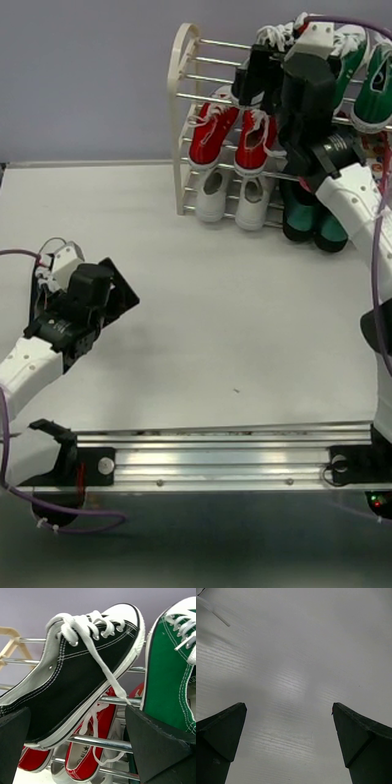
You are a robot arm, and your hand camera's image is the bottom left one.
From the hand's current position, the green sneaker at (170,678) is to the right.
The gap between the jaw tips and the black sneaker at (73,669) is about 3.7 cm.
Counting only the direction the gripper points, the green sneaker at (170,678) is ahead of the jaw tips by 2.8 cm.
